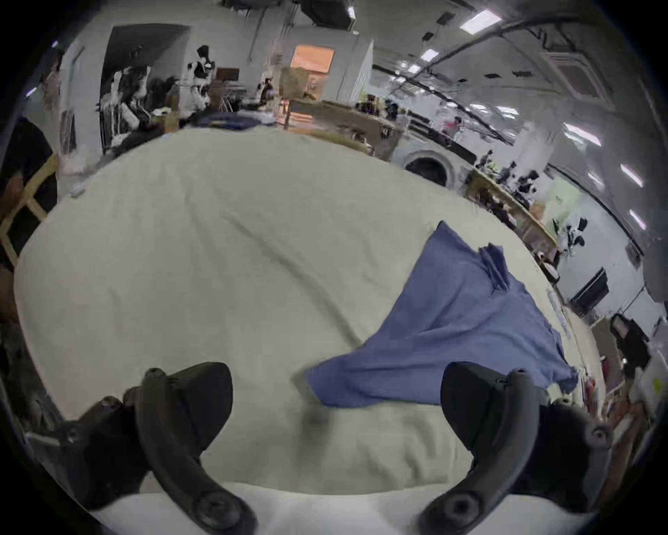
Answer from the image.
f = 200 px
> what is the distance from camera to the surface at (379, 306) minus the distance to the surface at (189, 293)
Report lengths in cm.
Roughly 6.5 centimetres.
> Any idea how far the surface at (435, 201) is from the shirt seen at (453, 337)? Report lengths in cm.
Roughly 56.6 centimetres.
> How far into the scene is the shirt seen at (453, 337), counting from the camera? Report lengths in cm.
Roughly 22.1 centimetres.
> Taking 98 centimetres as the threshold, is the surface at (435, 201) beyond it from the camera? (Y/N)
N.
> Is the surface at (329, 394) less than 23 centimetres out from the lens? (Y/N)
Y.
